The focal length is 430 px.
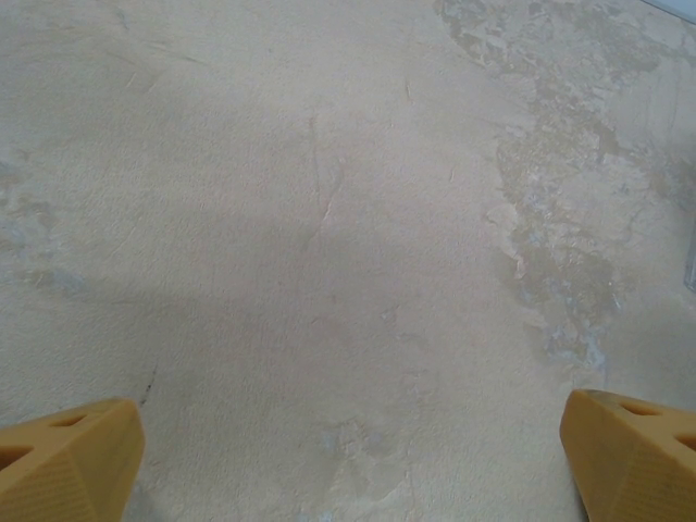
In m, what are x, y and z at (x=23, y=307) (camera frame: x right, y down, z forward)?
(-0.118, 0.018, 0.154)

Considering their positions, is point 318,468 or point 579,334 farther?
point 579,334

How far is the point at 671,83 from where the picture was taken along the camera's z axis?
15.50 inches

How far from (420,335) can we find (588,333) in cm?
10.8

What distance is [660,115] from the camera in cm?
36.3

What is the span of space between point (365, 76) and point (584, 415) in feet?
0.759

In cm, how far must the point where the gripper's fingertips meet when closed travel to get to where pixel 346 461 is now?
8.9

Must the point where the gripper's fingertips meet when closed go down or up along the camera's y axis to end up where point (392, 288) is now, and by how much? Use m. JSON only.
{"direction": "up", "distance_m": 0.019}

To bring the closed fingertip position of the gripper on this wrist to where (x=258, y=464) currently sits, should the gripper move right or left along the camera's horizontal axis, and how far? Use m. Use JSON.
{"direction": "left", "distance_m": 0.033}

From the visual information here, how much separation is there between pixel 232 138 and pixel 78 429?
16.4 centimetres

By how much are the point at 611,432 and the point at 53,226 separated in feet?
0.637

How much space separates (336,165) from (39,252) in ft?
0.456

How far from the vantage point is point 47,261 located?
6.40 inches

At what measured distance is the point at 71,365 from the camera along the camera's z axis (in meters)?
0.151

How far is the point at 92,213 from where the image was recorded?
0.575 ft

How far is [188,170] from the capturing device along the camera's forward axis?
19.7cm

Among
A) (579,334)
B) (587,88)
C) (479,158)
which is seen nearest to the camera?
(579,334)

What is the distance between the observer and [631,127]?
33.9cm

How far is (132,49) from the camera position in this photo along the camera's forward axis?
214 millimetres

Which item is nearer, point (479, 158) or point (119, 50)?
point (119, 50)

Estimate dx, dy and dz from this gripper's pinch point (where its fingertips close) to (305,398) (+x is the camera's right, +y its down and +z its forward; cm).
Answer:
(-1.7, 2.3, 8.0)

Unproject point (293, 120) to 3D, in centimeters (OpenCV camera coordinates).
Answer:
(-2.7, -7.5, 23.0)

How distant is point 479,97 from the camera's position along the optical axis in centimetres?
29.1

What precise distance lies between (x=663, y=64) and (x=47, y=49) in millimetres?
500

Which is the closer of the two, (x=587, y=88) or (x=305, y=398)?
(x=305, y=398)

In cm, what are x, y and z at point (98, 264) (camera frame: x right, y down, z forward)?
(-9.8, 0.3, 16.8)

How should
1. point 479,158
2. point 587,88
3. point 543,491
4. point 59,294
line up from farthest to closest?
point 587,88
point 479,158
point 543,491
point 59,294
